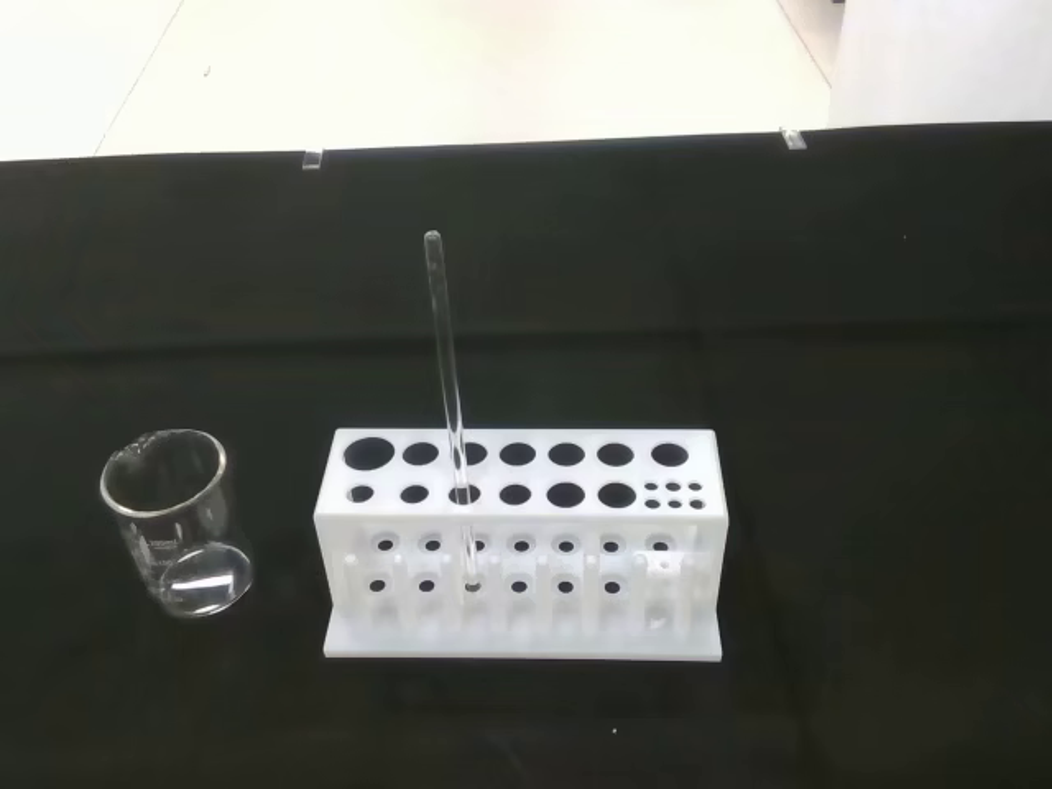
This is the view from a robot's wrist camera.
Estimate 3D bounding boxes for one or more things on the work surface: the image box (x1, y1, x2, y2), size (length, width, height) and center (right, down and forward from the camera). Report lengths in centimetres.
1. white test tube rack: [314, 429, 728, 661], [22.4, 9.6, 8.9], [-0.2, 8.7, 59.0] cm
2. glass beaker: [100, 429, 253, 618], [7.0, 6.5, 9.7], [-20.3, 7.8, 60.0] cm

